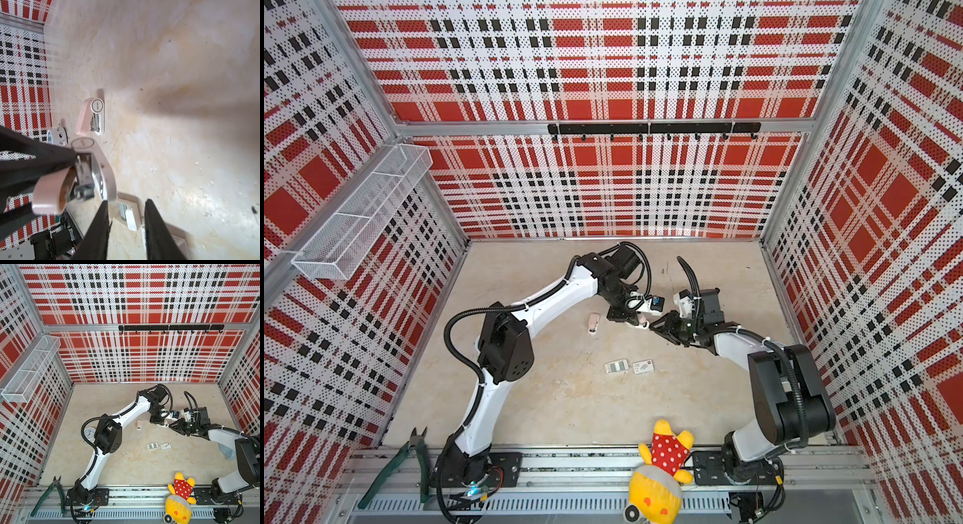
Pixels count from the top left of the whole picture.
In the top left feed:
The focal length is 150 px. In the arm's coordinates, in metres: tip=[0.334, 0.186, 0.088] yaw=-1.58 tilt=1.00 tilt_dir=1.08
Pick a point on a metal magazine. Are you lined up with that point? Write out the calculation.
Metal magazine: pixel (85, 175)
Where the gripper would land if lowered vertically: (189, 178)
Gap right in the picture ≈ -0.024 m
Gap up in the picture ≈ 0.018 m
Picture right, in the arm's axes = (cos(yaw), sin(yaw)) = (cos(-1.58), sin(-1.58)) = (-0.009, -1.000)
Picture up, in the arm's axes = (-sin(yaw), cos(yaw)) = (1.000, -0.009)
Move = gap right × picture right + gap up × picture up = -0.024 × (-0.009, -1.000) + 0.018 × (1.000, -0.009) = (0.018, 0.024) m
Target = tip + move = (0.334, 0.186) + (0.018, 0.024) = (0.352, 0.210) m
Distance to move = √(0.018² + 0.024²) = 0.030 m
Lined up (within 0.02 m)? 0.030 ≥ 0.02, so no
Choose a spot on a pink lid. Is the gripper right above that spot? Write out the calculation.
Pink lid: pixel (49, 193)
Where the gripper would land if lowered vertically: (189, 178)
Gap right in the picture ≈ -0.023 m
Gap up in the picture ≈ 0.013 m (measured in the arm's xy plane; from this camera angle, the point appears below the landing spot)
Picture right, in the arm's axes = (cos(yaw), sin(yaw)) = (cos(-1.58), sin(-1.58)) = (-0.009, -1.000)
Picture up, in the arm's axes = (-sin(yaw), cos(yaw)) = (1.000, -0.009)
Move = gap right × picture right + gap up × picture up = -0.023 × (-0.009, -1.000) + 0.013 × (1.000, -0.009) = (0.013, 0.023) m
Target = tip + move = (0.334, 0.186) + (0.013, 0.023) = (0.347, 0.209) m
Distance to move = √(0.013² + 0.023²) = 0.026 m
Lined up (within 0.02 m)? 0.026 ≥ 0.02, so no
